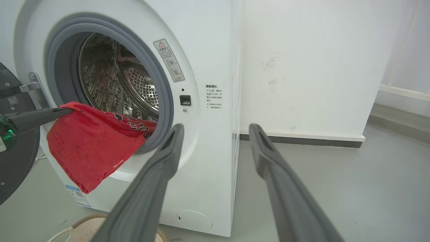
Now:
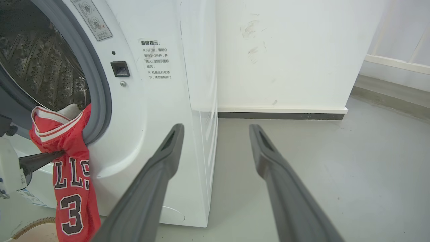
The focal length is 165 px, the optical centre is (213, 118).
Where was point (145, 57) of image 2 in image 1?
[206, 95]
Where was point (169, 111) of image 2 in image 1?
[216, 130]
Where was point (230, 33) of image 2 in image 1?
[253, 67]
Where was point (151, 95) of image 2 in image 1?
[205, 119]
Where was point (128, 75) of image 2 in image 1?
[189, 104]
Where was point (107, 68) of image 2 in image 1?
[176, 99]
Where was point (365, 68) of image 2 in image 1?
[382, 98]
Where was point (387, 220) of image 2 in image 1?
out of view
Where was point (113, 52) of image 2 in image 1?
[183, 89]
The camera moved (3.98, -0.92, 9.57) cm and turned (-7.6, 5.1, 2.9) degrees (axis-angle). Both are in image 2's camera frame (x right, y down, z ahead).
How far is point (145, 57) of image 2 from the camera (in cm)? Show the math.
Same point in image 1: (206, 95)
Lens distortion: small
Without the rotation = (206, 95) rotated by (7.6, -5.1, -2.9) degrees = (189, 73)
Parallax in x = 189 − 145 = 44 px
Pixels from centre = 189 − 213 = -24 px
Depth = (focal length × move right − pixels from centre × move ahead) ÷ parallax = (165 × 3.98 − (-24) × 9.57) ÷ 44 = (656.7 − (-229.68)) ÷ 44 = 886.38 ÷ 44 = 20.1 cm
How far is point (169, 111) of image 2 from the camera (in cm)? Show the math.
Same point in image 1: (216, 130)
Lens distortion: small
Without the rotation = (216, 130) rotated by (7.6, -5.1, -2.9) degrees = (201, 108)
Parallax in x = 201 − 169 = 32 px
Pixels from centre = 201 − 213 = -12 px
Depth = (focal length × move right − pixels from centre × move ahead) ÷ parallax = (165 × 3.98 − (-12) × 9.57) ÷ 32 = (656.7 − (-114.84)) ÷ 32 = 771.54 ÷ 32 = 24.1 cm
